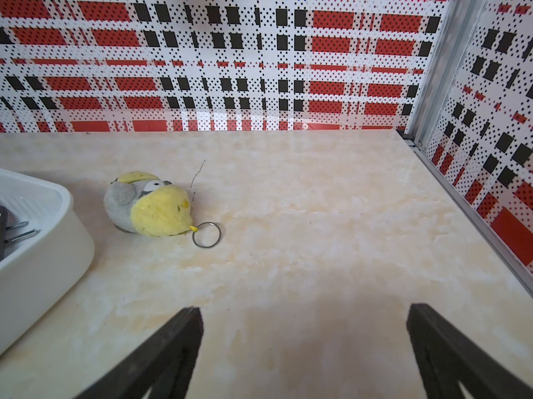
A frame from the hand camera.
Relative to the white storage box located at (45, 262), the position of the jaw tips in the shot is lower.
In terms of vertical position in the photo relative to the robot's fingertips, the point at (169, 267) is further up.
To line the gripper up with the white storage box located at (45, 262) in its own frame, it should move 7.8 in to the left and 1.2 in down.
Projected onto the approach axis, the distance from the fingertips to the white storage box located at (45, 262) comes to 2.7 in.
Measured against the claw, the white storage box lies left.
